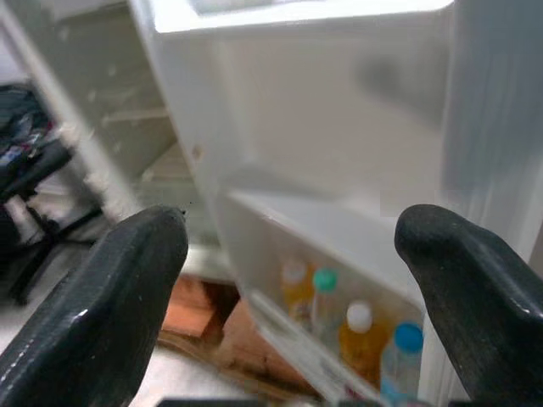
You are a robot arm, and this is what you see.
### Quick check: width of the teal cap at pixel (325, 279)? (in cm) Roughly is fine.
3

